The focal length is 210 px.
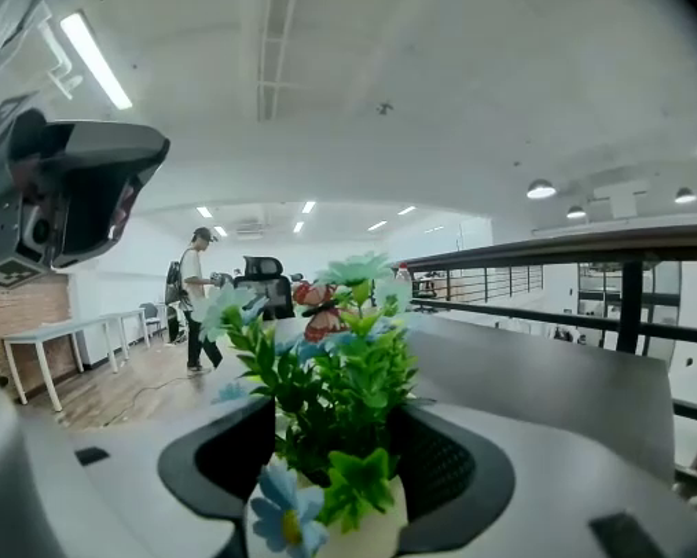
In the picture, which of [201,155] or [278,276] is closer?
[278,276]

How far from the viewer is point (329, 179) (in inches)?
118.62

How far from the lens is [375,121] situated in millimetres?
3015

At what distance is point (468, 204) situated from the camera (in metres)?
4.003

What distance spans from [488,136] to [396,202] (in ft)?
7.579

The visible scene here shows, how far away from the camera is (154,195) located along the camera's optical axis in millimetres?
2142

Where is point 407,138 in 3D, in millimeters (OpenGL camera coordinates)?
(1039, 2439, -3236)

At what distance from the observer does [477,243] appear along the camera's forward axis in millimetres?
5128

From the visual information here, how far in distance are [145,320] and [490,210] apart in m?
8.018

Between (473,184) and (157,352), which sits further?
(473,184)

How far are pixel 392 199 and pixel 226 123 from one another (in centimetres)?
283.5

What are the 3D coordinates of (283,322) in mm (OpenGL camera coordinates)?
(-321, -214, -986)

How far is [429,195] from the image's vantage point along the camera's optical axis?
3.647 metres

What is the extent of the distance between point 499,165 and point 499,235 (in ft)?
5.537

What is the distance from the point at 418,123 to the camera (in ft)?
10.281

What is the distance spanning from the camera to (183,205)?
2335 millimetres

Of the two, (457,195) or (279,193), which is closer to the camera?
(279,193)

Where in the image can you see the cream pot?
(364, 535)
